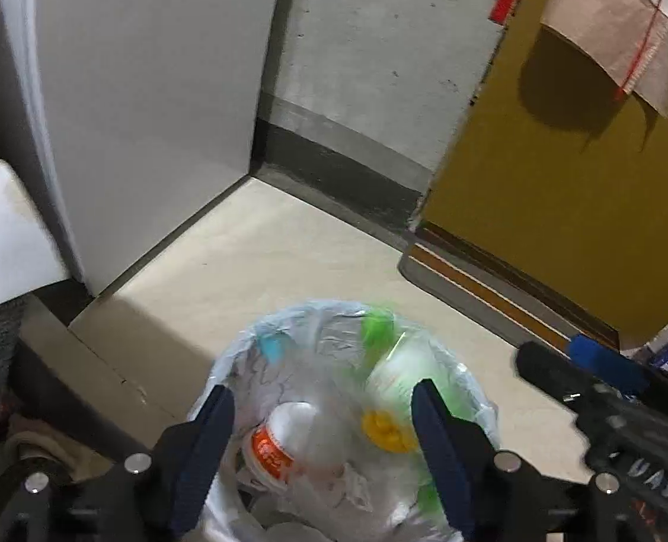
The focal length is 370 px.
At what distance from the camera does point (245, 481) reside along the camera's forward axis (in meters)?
0.361

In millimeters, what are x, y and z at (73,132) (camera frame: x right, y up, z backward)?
(-331, 188, -360)

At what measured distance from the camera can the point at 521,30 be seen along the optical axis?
0.467m

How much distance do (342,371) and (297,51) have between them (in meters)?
0.702

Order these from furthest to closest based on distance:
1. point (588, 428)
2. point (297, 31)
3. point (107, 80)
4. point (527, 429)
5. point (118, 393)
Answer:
point (297, 31) > point (527, 429) > point (118, 393) > point (107, 80) > point (588, 428)

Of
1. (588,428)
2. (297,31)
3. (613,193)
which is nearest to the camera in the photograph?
(588,428)

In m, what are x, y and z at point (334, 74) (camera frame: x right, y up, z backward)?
(0.004, 0.443, -0.736)

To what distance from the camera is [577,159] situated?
1.850 ft

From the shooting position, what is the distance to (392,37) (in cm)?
63.5

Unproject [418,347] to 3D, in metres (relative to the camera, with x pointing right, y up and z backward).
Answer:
(0.088, -0.078, -0.366)

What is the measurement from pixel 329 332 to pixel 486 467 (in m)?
0.307

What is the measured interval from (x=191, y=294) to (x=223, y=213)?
9.38 inches

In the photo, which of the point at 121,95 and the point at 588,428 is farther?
the point at 121,95

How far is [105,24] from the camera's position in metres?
0.305

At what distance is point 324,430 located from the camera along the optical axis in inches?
16.20

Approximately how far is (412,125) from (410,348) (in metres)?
0.554

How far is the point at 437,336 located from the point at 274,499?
48.9cm

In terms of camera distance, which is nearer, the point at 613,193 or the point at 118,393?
the point at 118,393

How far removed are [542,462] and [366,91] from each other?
0.870 meters

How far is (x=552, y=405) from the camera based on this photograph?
0.679 m

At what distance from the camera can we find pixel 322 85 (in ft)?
2.507

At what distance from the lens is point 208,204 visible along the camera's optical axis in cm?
81.5

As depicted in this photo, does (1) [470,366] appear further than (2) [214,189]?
No
